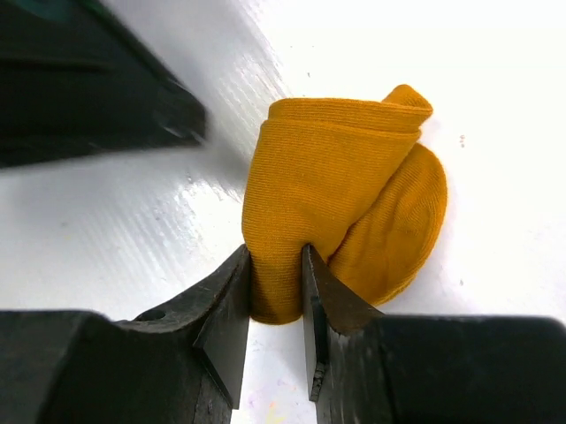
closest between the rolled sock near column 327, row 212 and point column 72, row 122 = point column 72, row 122
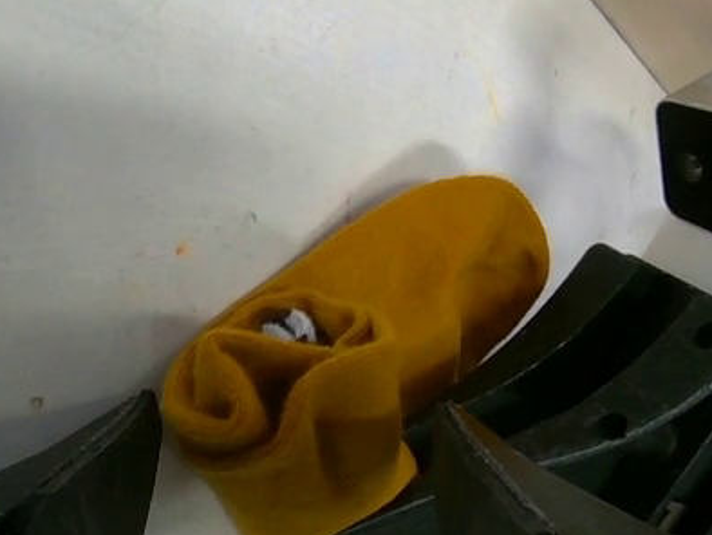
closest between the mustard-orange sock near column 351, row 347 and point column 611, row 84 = mustard-orange sock near column 351, row 347
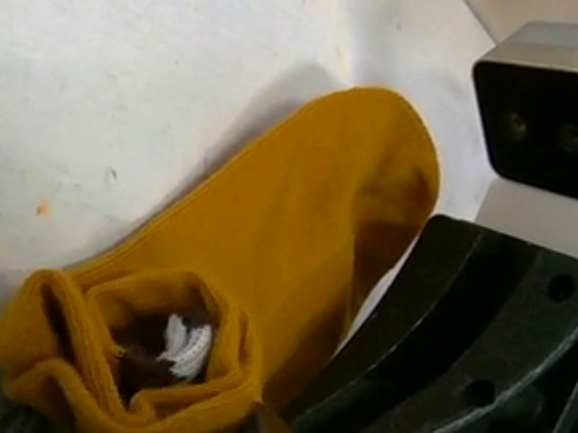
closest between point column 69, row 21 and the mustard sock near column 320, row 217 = point column 69, row 21
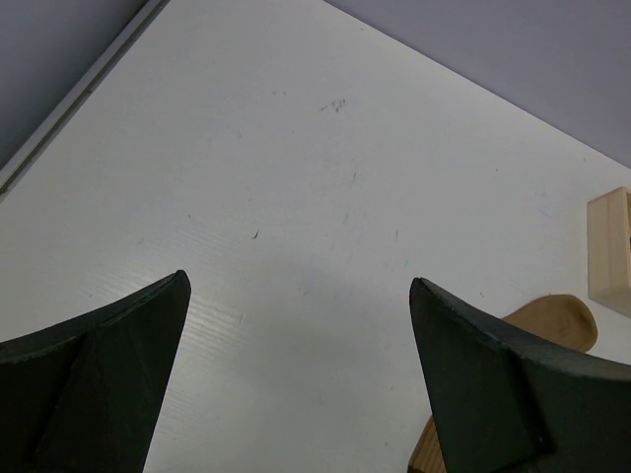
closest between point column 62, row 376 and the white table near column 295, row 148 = point column 62, row 376
